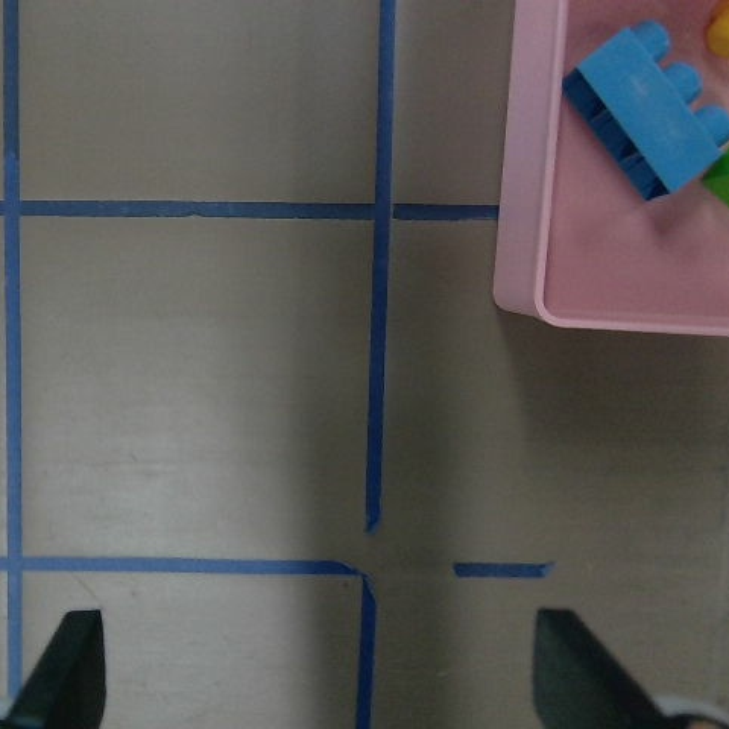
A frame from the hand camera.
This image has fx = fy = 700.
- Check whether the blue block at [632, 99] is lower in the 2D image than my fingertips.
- No.
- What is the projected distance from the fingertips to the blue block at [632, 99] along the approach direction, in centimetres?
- Approx. 27.6 centimetres.
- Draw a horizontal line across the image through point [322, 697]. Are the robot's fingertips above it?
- Yes.
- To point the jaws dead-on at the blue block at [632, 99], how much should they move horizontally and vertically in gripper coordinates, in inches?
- Right: 7.8 inches and up: 7.3 inches.
